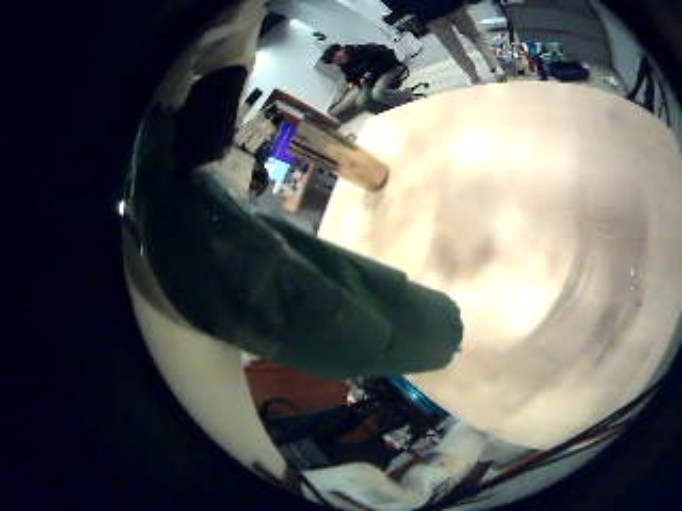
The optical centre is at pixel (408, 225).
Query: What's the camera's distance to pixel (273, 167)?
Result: 163.2 cm.
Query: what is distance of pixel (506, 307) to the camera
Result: 17.8 cm.
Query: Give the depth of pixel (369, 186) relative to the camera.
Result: 41.9 cm.
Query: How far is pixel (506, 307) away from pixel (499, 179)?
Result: 19.1 cm.
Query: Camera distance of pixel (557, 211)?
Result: 16.9 cm.
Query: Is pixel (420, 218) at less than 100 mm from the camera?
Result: No.
